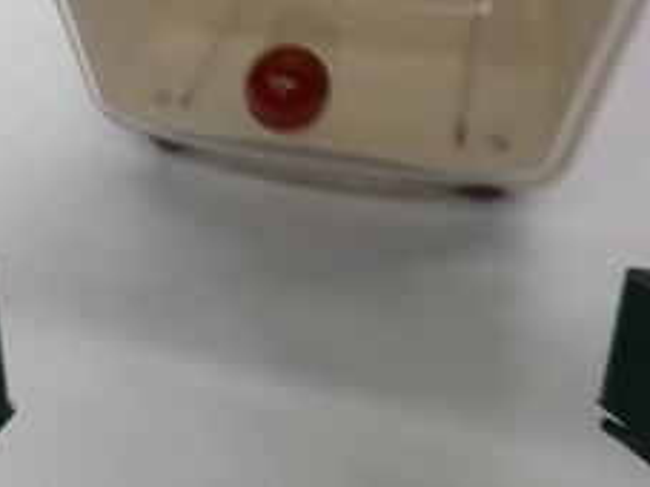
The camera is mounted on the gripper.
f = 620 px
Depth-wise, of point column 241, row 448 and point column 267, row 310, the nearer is point column 241, row 448.
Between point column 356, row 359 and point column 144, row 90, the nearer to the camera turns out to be point column 356, row 359.
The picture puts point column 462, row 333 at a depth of 0.156 metres.
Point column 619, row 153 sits 0.192 metres from the camera.
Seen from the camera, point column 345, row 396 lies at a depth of 0.146 metres.
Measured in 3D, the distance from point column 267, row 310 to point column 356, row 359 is 0.026 metres.
